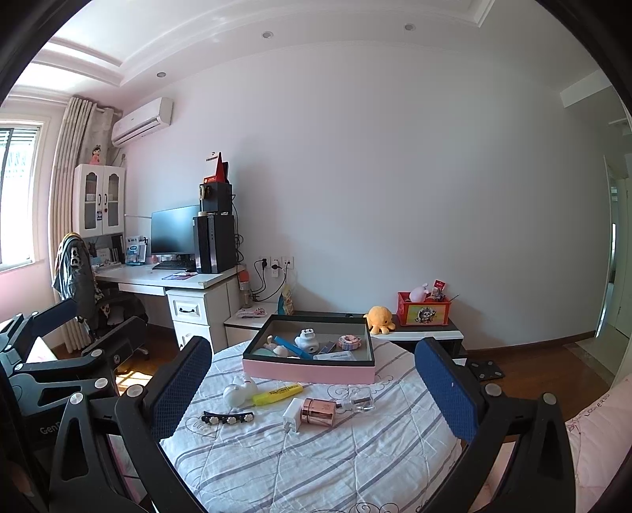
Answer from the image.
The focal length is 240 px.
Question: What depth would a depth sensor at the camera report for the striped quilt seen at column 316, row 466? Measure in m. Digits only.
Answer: 0.26

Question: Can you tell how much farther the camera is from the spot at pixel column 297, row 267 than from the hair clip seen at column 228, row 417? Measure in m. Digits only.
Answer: 1.36

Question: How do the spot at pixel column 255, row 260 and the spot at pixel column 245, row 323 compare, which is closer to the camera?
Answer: spot at pixel column 245, row 323

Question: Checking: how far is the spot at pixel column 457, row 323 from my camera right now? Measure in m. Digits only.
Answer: 1.57

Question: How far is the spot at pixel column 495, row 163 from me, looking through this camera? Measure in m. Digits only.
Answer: 1.32

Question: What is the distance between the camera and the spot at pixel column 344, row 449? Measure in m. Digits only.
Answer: 0.30

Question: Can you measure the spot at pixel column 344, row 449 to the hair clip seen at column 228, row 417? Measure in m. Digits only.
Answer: 0.20

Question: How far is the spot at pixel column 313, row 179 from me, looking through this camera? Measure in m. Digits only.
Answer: 1.58

